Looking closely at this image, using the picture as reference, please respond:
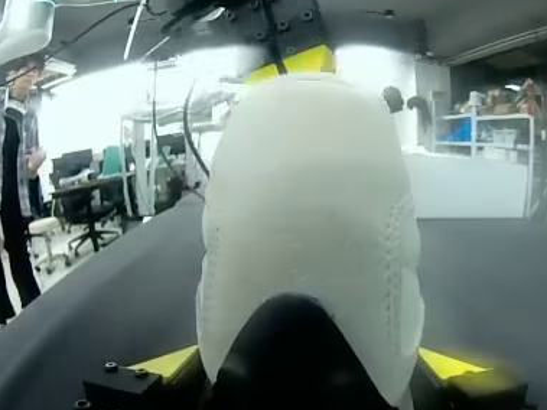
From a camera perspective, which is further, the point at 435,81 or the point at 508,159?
the point at 435,81

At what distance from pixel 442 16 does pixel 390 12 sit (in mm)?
817

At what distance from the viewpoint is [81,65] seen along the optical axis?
3.688 metres

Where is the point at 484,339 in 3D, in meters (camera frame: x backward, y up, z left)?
(-0.132, -0.075, -0.121)

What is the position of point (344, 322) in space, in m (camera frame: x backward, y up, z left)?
(-0.068, -0.028, -0.017)

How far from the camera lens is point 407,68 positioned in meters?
4.404

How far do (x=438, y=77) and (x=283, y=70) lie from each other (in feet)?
18.079

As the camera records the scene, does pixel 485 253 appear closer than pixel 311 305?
No

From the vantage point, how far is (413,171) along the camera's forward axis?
1.356 feet

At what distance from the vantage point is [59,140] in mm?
3949

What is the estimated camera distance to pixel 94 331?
167mm

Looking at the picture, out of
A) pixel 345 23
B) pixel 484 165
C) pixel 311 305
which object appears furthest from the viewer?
pixel 345 23

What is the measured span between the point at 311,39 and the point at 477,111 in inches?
173.46

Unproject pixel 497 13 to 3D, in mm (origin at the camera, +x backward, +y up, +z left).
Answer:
(-2508, 2586, -2660)

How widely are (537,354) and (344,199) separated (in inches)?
6.13

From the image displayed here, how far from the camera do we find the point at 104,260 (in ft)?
1.012

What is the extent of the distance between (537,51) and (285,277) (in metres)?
4.593

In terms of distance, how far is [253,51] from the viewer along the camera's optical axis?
0.144m

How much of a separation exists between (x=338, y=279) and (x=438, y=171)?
418mm

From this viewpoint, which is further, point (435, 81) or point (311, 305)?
point (435, 81)

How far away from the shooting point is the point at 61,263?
2.589m

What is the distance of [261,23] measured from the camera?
13.8 cm

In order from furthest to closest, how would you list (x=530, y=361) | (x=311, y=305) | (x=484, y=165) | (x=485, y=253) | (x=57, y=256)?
(x=57, y=256) > (x=484, y=165) > (x=485, y=253) > (x=530, y=361) > (x=311, y=305)
